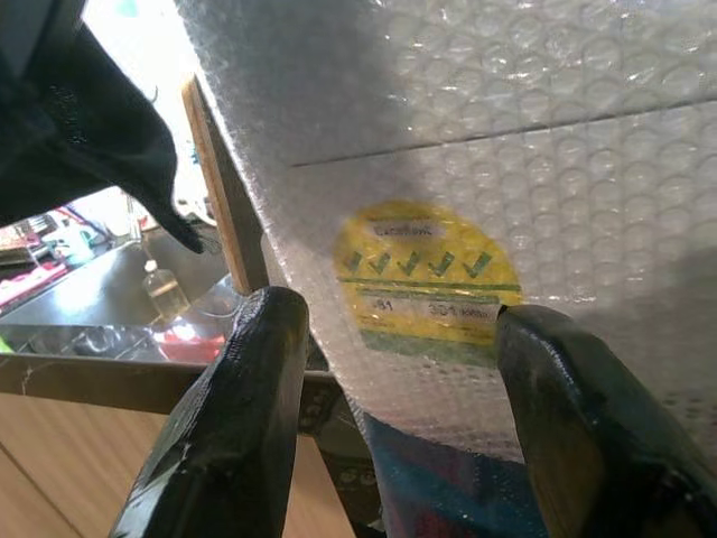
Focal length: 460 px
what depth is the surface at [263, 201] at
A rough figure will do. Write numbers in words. twenty centimetres
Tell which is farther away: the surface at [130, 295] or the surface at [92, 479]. the surface at [130, 295]
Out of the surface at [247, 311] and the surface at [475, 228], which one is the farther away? the surface at [475, 228]
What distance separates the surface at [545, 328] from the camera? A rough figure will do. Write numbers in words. eight centimetres
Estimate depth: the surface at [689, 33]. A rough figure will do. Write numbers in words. eleven centimetres
